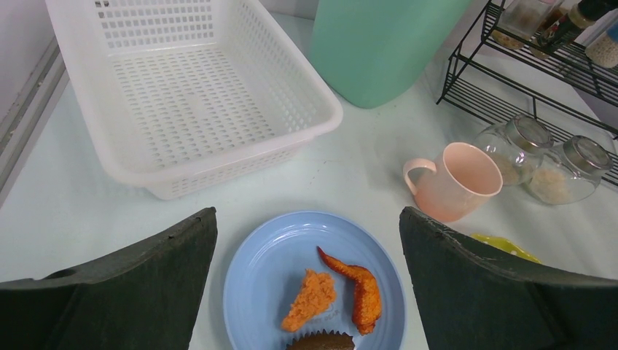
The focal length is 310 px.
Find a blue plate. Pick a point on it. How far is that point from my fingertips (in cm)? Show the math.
Where the fingertips would meet: pixel (307, 215), depth: about 14.9 cm
Blue plate: pixel (240, 270), depth: about 33.4 cm
Ahead = object depth - fingertip depth = 33.4 - 14.9 = 18.5 cm
Right of the fingertips: about -7.4 cm
Down from the fingertips: about 8.2 cm
Straight-line distance = sqrt(ahead^2 + right^2 + down^2) = sqrt(18.5^2 + (-7.4)^2 + 8.2^2) = 21.5 cm
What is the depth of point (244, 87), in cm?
51.2
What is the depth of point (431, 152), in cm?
54.1
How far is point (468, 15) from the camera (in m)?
0.70
